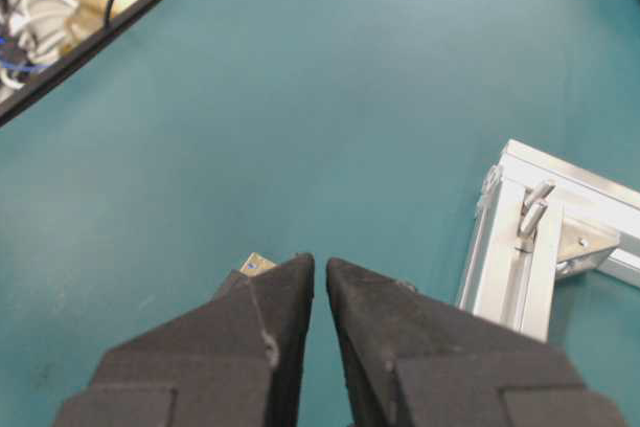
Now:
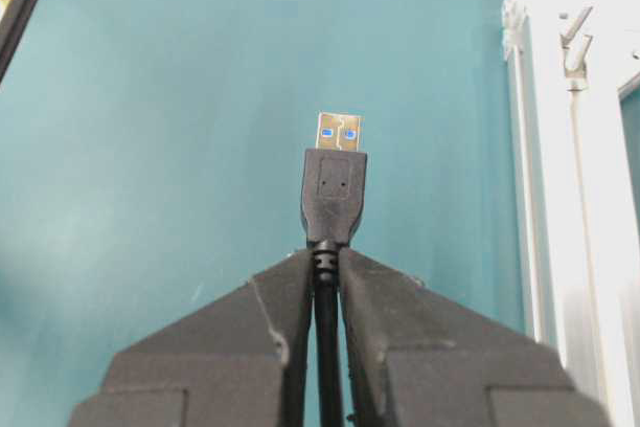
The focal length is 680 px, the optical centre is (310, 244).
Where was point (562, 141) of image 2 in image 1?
[498, 283]
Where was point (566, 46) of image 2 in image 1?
[524, 213]
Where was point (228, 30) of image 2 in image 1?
[254, 117]
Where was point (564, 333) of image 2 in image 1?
out of view
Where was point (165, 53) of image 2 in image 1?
[196, 115]
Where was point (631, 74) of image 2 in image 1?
[572, 254]
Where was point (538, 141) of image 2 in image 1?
[478, 276]
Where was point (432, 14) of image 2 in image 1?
[426, 163]
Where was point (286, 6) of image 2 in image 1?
[308, 117]
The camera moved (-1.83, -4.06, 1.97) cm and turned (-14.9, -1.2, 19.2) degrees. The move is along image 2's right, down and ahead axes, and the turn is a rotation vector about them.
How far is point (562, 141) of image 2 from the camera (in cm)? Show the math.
Match in image 1: (498, 283)
Lens distortion: small
Without the rotation = (498, 283) rotated by (14.9, 1.2, -19.2) degrees = (492, 37)
Disparity in y = 37 - 141 = -104 px
Pixels from centre = 37 - 244 = -207 px
Depth = (focal length * move down - pixels from centre * move ahead) / disparity = (680 * (-4.06) - (-207) * 1.97) / (-104) = (-2760.8 - (-407.79)) / (-104) = -2353.01 / (-104) = 22.6 cm
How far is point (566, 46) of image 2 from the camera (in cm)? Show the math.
Match in image 1: (524, 213)
Lens distortion: small
Without the rotation = (524, 213) rotated by (14.9, 1.2, -19.2) degrees = (499, -46)
Disparity in y = -46 - 46 = -92 px
Pixels from centre = -46 - 244 = -290 px
Depth = (focal length * move down - pixels from centre * move ahead) / disparity = (680 * (-4.06) - (-290) * 1.97) / (-92) = (-2760.8 - (-571.3)) / (-92) = -2189.5 / (-92) = 23.8 cm
